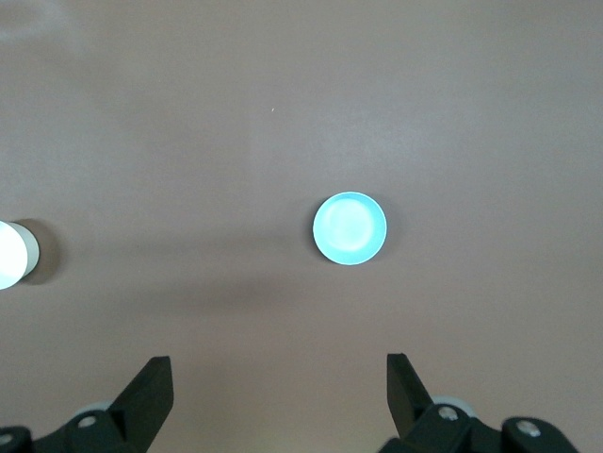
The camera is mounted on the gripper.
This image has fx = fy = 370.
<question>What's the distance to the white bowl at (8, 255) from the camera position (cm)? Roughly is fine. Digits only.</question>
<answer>61</answer>
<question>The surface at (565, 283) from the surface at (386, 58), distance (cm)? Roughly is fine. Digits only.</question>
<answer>51</answer>
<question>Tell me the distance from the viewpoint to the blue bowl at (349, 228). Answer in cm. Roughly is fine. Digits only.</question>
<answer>64</answer>
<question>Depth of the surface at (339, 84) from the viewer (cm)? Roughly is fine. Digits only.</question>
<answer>61</answer>
